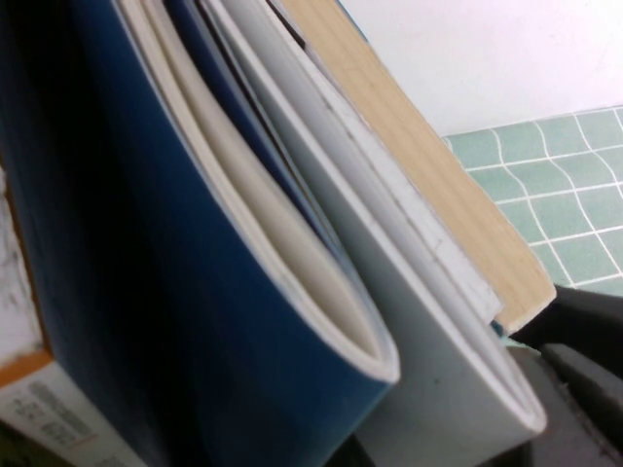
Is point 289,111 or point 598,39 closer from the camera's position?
point 289,111

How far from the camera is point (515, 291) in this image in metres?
0.15

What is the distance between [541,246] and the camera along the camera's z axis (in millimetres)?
520

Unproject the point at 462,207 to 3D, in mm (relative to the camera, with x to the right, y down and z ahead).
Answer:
(42, -9, 165)

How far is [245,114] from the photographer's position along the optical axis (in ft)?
0.29

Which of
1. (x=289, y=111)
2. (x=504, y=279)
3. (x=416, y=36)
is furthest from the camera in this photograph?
(x=416, y=36)

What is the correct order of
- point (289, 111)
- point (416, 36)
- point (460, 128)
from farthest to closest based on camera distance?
point (460, 128) → point (416, 36) → point (289, 111)

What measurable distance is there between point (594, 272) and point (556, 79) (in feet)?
0.57

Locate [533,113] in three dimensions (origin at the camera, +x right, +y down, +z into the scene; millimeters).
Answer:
(210, -119, 567)

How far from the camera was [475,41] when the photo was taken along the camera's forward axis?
0.49 m

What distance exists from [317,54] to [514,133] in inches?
18.10

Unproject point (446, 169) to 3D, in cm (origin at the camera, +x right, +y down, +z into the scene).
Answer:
(3.9, -2.0, 17.2)

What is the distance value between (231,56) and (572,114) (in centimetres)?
56.4

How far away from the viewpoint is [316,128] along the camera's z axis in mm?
91

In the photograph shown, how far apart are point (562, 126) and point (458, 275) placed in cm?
53.8

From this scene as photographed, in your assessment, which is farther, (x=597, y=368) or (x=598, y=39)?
(x=598, y=39)

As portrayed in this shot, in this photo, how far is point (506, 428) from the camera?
0.08m

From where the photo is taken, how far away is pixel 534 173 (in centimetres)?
56.9

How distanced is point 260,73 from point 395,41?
0.42 metres

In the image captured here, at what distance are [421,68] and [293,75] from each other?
443mm

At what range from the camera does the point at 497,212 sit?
16.8cm

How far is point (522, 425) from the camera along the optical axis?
79 millimetres
